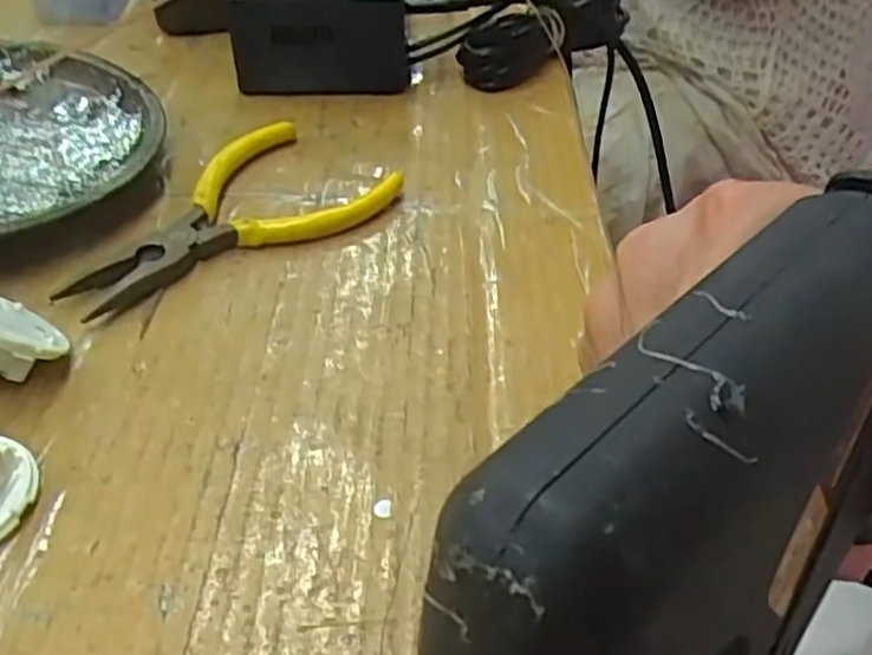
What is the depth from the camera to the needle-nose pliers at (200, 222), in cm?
29.0
